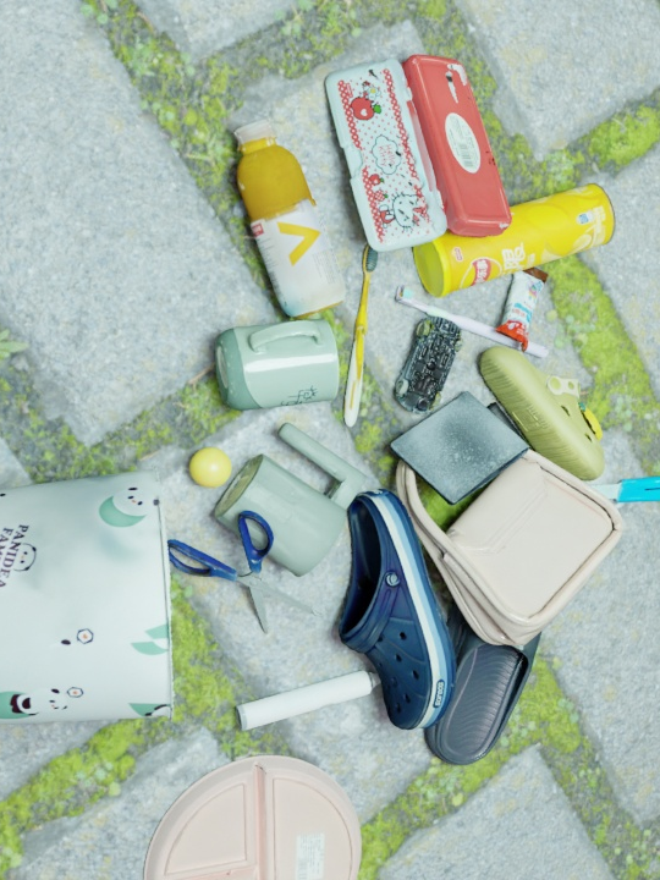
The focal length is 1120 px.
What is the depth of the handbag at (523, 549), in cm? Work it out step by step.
Opposite edges: (414, 527), (623, 527)
True size ≈ 21.9 cm
Apparent size = 623 - 414 = 209 px
Distance = focal length × true size / apparent size = 1120 × 21.9 / 209 = 117.4 cm
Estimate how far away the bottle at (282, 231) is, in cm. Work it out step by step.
Opposite edges: (244, 124), (318, 312)
True size ≈ 19.7 cm
Apparent size = √((318 - 244)² + (312 - 124)²) = 202 px
Distance = focal length × true size / apparent size = 1120 × 19.7 / 202 = 109.2 cm
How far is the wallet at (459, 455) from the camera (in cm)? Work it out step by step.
Opposite edges: (422, 478), (497, 414)
True size ≈ 10.3 cm
Apparent size = √((497 - 422)² + (478 - 414)²) = 99 px
Distance = focal length × true size / apparent size = 1120 × 10.3 / 99 = 116.5 cm
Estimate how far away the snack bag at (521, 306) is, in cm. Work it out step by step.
Opposite edges: (535, 267), (525, 352)
True size ≈ 9.3 cm
Apparent size = √((535 - 525)² + (352 - 267)²) = 86 px
Distance = focal length × true size / apparent size = 1120 × 9.3 / 86 = 121.1 cm
